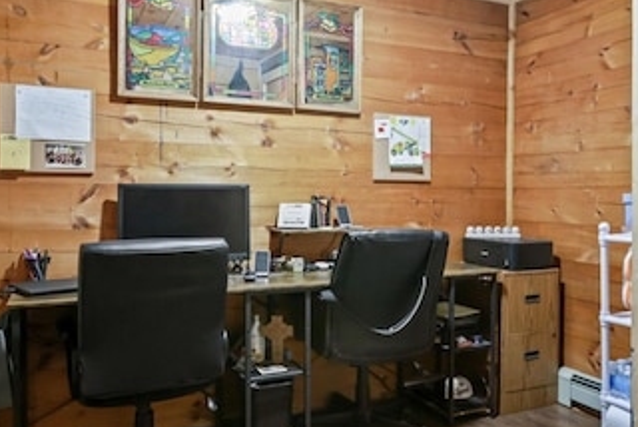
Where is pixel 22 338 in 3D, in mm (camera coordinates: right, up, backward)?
(-1063, -446, -2158)

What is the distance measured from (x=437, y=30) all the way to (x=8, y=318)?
2.62 meters

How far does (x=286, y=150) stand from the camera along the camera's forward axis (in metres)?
3.01

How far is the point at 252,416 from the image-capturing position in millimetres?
2494

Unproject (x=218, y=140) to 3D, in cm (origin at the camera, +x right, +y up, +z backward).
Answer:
(-49, 36, -286)

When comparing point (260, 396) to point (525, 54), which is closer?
point (260, 396)

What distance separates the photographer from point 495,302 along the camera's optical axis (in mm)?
2974

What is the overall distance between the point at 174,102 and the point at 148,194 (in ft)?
1.69

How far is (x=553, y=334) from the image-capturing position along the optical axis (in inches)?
123

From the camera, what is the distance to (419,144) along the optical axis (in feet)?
10.9

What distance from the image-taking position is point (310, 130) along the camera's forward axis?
3064mm

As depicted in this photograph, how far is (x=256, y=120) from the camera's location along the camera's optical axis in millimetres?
2939

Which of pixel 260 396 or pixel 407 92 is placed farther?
pixel 407 92

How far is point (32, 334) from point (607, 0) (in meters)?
3.19

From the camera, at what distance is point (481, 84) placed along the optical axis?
3.49m

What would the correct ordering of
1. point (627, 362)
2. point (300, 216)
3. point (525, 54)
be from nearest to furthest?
point (627, 362) < point (300, 216) < point (525, 54)

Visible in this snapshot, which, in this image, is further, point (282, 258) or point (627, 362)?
point (282, 258)

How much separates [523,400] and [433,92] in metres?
1.77

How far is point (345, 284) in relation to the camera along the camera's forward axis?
7.91 ft

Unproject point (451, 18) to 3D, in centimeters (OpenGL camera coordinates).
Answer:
(80, 117, -340)

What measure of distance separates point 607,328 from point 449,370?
0.77m

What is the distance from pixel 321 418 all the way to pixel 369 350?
0.69 metres

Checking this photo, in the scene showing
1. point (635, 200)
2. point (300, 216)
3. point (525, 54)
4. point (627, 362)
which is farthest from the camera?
point (525, 54)
